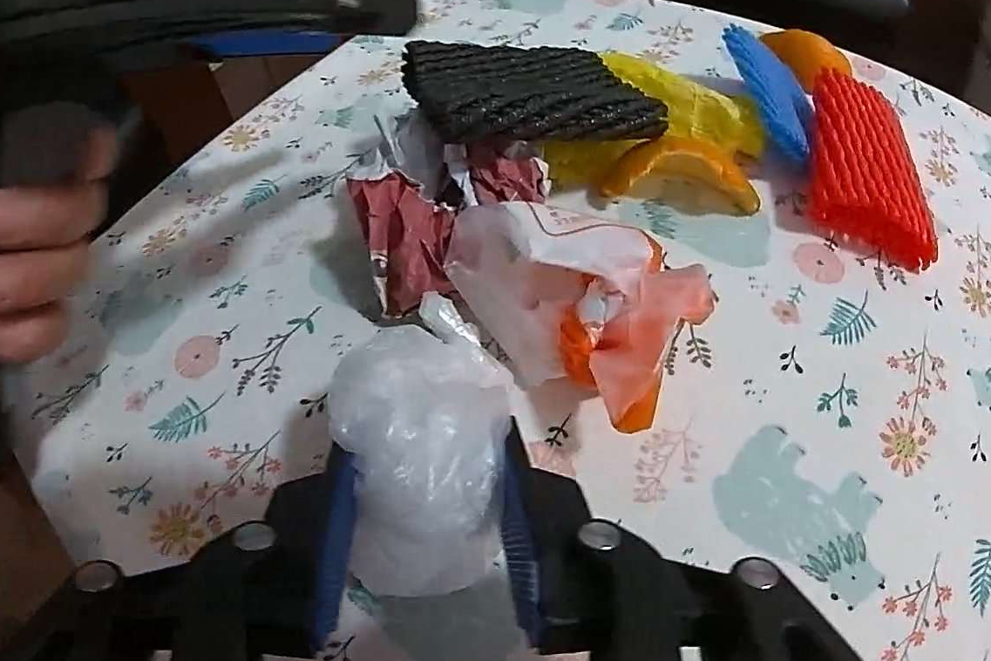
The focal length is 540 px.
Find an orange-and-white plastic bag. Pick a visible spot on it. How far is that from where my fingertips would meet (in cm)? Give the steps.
Where the fingertips would meet: at (429, 446), depth ≈ 12.9 cm
Orange-and-white plastic bag: at (580, 299), depth ≈ 14.4 cm
Forward = object depth - fingertip depth = 14.4 - 12.9 = 1.5 cm
Right of the fingertips ≈ 4.1 cm
Down from the fingertips ≈ -3.6 cm
Distance = √(forward² + right² + down²) = √(1.5² + 4.1² + (-3.6)²) = 5.7 cm
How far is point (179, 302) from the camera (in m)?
0.224
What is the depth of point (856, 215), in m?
0.157
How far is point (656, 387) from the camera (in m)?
0.121
